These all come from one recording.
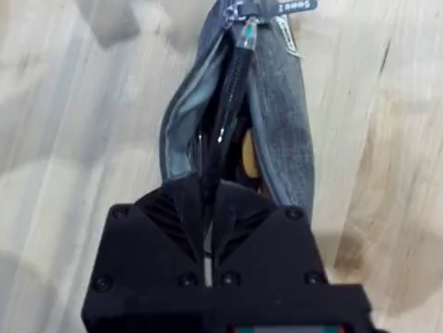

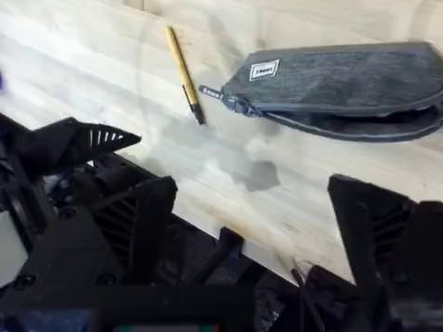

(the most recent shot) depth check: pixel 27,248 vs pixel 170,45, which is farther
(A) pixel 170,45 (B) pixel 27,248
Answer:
(A) pixel 170,45
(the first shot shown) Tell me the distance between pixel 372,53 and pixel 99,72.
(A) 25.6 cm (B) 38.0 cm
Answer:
(A) 25.6 cm
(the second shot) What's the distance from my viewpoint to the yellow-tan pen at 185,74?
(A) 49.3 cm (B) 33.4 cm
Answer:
(A) 49.3 cm
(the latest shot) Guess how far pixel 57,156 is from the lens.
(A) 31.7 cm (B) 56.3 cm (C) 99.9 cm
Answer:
(A) 31.7 cm
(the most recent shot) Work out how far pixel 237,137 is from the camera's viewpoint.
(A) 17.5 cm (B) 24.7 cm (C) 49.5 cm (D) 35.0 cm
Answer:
(C) 49.5 cm
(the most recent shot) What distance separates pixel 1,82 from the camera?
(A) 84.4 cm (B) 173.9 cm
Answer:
(A) 84.4 cm
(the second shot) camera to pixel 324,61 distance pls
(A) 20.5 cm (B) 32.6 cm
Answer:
(B) 32.6 cm
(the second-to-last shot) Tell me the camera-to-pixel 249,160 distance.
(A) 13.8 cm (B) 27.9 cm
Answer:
(B) 27.9 cm
